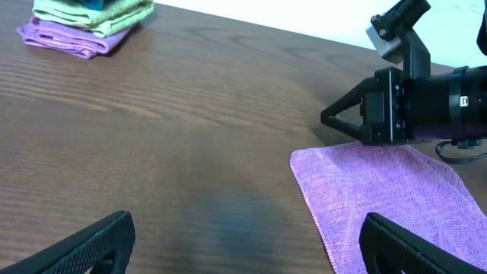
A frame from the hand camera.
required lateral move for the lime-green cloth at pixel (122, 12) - Left
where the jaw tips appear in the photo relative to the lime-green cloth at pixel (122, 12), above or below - Below
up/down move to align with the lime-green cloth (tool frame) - Up: 7.9 centimeters
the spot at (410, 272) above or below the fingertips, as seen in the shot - Below
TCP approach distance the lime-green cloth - 36.2 centimeters
